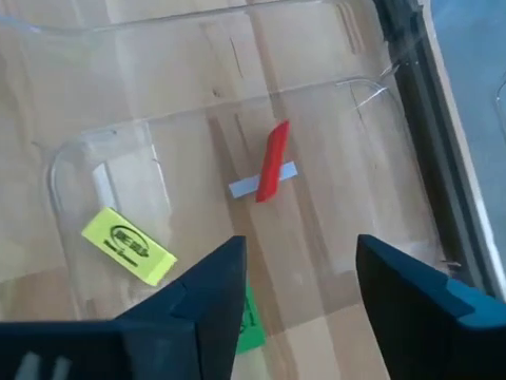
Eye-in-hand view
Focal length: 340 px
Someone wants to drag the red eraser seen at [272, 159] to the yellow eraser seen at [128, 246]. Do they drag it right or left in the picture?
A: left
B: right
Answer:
A
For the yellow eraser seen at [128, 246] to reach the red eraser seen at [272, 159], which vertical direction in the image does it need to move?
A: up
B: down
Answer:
A
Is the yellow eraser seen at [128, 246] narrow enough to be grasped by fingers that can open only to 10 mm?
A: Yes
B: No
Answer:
B
